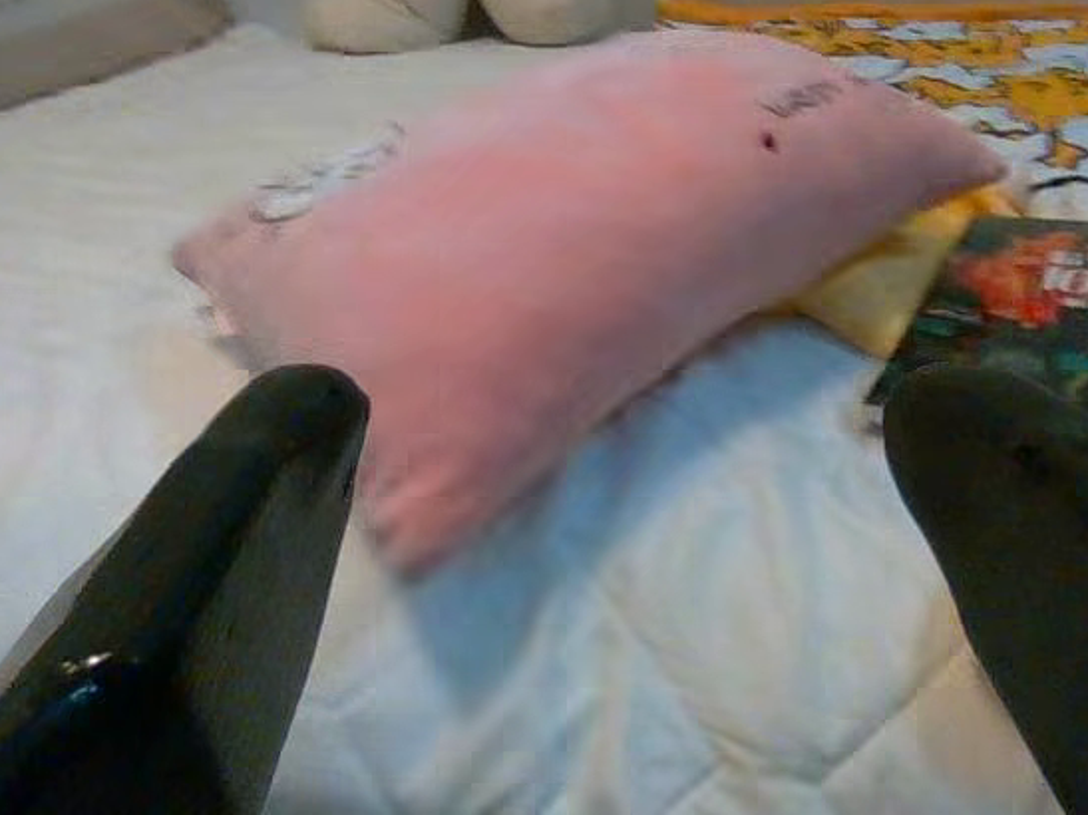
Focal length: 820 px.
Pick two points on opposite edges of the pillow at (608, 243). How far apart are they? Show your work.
Actual size ≈ 16.1 cm
Endpoints: (501, 86), (686, 357)
Size in the image = √((686 − 501)² + (357 − 86)²) = 328 px
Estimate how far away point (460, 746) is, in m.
0.294
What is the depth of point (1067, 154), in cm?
68.6
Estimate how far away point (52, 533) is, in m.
0.362
